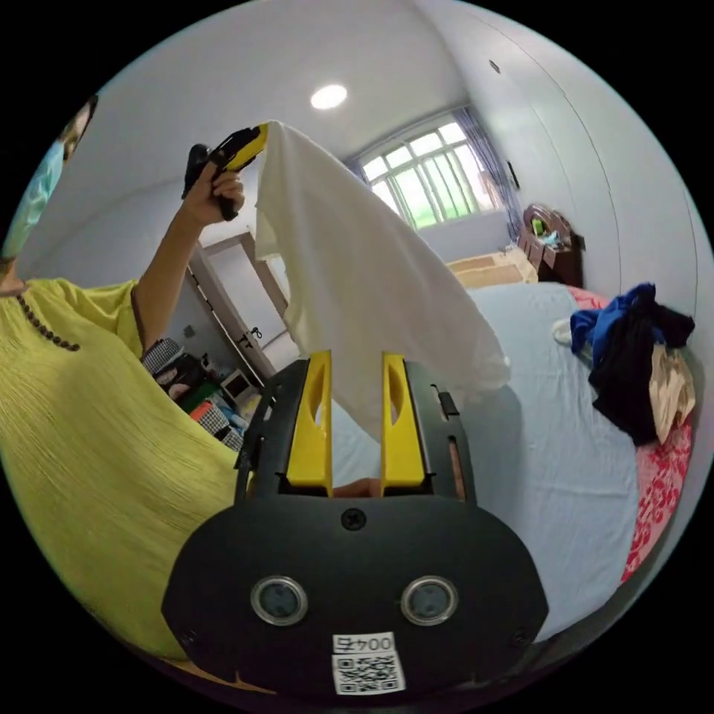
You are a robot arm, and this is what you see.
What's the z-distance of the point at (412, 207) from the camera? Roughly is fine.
203 inches
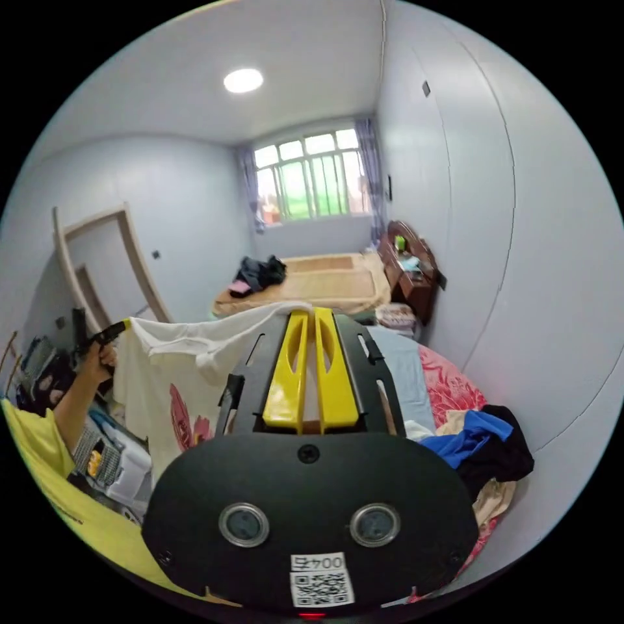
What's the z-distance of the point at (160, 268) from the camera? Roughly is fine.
122 inches
